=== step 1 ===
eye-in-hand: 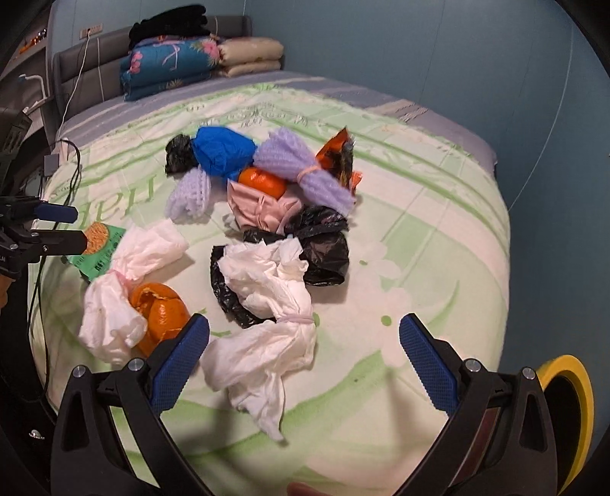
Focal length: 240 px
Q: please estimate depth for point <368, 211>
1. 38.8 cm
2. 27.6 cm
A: 2
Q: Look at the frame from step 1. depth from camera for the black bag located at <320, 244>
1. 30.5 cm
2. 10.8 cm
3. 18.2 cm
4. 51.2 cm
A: 3
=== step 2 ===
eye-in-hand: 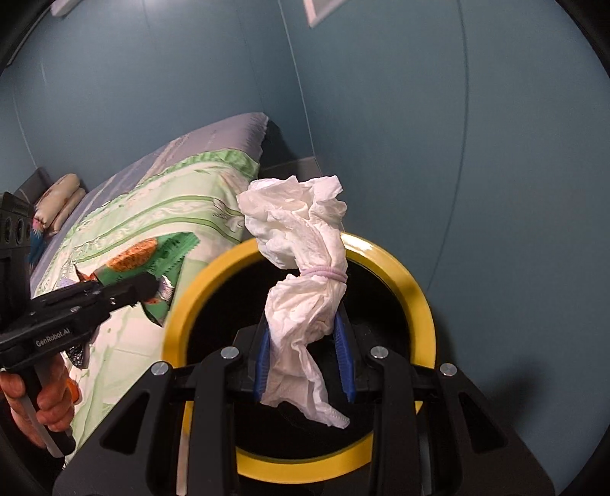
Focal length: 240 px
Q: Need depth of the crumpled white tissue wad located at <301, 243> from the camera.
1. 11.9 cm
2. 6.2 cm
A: 1
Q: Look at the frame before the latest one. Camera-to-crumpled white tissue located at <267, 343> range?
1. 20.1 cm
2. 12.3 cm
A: 2
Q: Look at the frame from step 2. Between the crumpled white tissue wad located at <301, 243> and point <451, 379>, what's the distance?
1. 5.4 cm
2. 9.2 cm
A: 2
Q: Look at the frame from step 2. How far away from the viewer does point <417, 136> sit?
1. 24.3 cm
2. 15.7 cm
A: 1
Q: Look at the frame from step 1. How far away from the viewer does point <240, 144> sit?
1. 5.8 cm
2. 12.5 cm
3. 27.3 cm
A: 3
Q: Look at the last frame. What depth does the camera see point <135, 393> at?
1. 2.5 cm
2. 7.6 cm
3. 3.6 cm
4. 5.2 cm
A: 4
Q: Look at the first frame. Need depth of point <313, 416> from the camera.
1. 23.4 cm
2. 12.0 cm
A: 2
